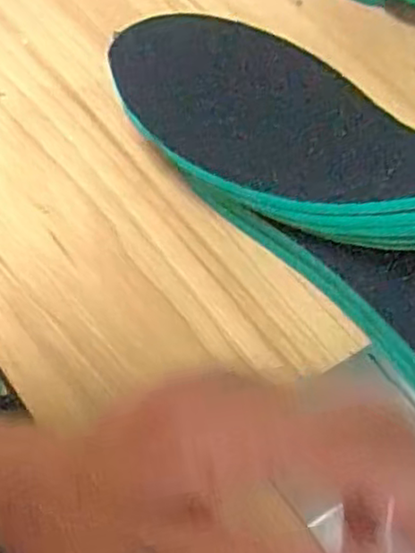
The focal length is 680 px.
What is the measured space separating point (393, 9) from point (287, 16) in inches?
2.39

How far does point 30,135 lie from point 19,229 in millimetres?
60

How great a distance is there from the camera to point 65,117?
36.4 centimetres

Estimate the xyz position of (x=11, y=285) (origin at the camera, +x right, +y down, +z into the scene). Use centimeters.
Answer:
(-9.4, 0.4, 31.1)

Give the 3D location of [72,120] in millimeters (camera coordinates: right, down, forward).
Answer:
(-74, -84, 365)

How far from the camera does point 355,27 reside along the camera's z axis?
430 mm

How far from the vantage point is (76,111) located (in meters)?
0.368

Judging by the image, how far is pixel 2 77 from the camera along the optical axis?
373mm

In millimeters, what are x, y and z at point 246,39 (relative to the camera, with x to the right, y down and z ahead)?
(16, -112, 339)

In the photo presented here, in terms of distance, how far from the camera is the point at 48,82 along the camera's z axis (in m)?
0.373

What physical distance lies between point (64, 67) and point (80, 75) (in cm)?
1.1

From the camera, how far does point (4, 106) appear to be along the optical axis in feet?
1.190

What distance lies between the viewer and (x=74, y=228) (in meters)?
0.330

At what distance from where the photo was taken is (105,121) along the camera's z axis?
0.366 meters

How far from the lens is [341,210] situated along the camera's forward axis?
270mm

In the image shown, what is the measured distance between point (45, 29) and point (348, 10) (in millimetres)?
182
